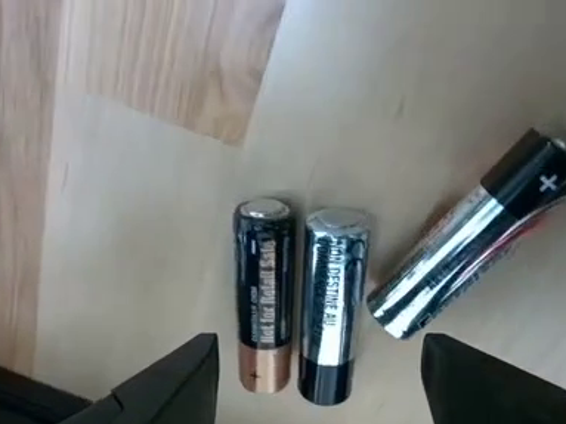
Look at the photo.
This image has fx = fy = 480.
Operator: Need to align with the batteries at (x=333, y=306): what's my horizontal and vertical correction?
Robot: The move is 0.3 centimeters right and 1.3 centimeters up.
